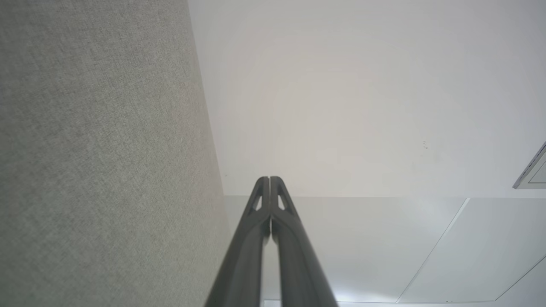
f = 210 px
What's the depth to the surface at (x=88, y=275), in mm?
roughly 138 mm
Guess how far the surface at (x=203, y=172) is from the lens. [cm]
roughly 35.3 cm
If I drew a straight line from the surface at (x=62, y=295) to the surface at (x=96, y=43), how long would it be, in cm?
roughly 17.2 cm
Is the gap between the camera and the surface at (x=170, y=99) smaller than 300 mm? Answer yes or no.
yes
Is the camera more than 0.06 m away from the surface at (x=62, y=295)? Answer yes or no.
yes
